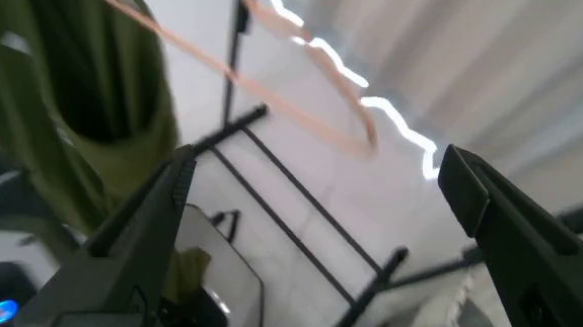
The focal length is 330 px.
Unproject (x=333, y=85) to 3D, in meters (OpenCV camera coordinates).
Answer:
(0.180, -0.338, 1.415)

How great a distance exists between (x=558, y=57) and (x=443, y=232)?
2.173 ft

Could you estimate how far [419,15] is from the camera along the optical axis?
1.13m

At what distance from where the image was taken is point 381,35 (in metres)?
1.29

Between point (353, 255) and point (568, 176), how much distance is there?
29.28 inches

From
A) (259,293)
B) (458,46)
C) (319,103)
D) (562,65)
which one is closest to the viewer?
(259,293)

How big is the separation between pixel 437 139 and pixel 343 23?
2.073ft

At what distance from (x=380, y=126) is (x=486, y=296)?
790 mm

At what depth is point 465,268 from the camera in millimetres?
641

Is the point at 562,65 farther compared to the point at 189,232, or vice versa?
the point at 562,65

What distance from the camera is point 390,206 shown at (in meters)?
1.21

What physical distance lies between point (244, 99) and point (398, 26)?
2.111 feet

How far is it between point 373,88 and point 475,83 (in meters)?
0.40

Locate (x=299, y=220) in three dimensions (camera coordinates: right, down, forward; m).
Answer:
(0.027, 0.190, 1.099)

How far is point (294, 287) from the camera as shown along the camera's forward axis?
0.99 metres

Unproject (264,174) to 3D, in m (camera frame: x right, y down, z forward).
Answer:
(-0.095, 0.038, 1.148)

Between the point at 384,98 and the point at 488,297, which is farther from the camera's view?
the point at 384,98

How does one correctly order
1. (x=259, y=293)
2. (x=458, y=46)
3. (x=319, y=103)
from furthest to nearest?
1. (x=319, y=103)
2. (x=458, y=46)
3. (x=259, y=293)

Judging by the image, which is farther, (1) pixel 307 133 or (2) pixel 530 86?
(1) pixel 307 133

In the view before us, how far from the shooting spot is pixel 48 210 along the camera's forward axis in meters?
0.29

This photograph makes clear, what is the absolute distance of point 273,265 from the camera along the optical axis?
3.299ft

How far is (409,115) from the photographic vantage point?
1.38 metres

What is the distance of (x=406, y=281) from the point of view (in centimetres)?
81.5
